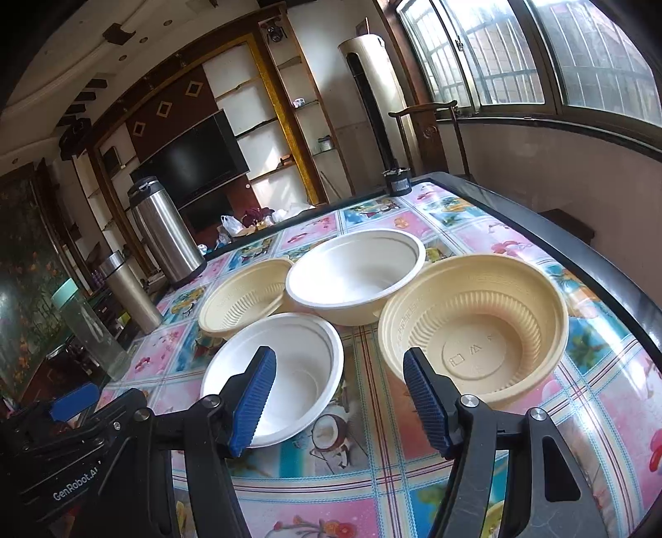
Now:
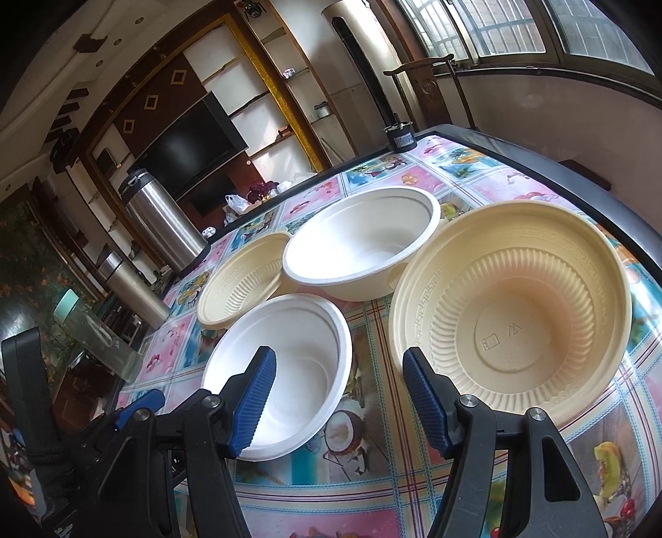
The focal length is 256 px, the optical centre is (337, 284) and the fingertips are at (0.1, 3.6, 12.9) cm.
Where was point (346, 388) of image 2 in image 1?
[334, 395]
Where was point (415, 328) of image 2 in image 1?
[395, 347]
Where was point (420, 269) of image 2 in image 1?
[403, 300]
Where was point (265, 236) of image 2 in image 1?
[266, 260]
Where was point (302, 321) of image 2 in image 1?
[299, 337]
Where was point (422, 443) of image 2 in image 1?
[398, 442]
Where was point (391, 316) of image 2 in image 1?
[376, 338]
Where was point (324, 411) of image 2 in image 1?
[312, 412]
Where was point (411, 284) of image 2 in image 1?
[394, 311]
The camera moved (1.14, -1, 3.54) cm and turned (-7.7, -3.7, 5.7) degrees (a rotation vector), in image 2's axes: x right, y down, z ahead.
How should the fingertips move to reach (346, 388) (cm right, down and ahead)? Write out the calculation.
In image 1: (334, 395)
Lens distortion: too large to triangulate
Estimated depth ~ 17.6 cm
Right of the camera ~ 0.6 cm
Down from the camera ~ 7.6 cm
From the fingertips = (right, down, depth) - fingertips = (0.6, 7.6, 17.6) - (0.1, 3.6, 12.9) = (0.5, 4.0, 4.7) cm
Would closing now pinch that exact spot? no
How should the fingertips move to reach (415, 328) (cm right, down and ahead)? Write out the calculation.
In image 1: (395, 347)
Lens distortion: small
Without the rotation = (395, 347) rotated by (7.7, 3.7, -5.7) degrees = (415, 305)
Parallax in y = 305 - 328 = -23 px
Pixels from centre = 305 - 284 = 21 px
Depth = (focal length * move down - pixels from centre * move ahead) / parallax = (256 * (-1) - 21 * 3.54) / (-23) = (-256 - 74.34) / (-23) = -330.34 / (-23) = 14.4 cm
Right of the camera ~ 4.5 cm
Down from the camera ~ 2.6 cm
From the fingertips = (right, down, depth) - fingertips = (4.5, 2.6, 14.4) - (0.1, 3.6, 12.9) = (4.4, -1.0, 1.5) cm
Would closing now pinch that exact spot? no
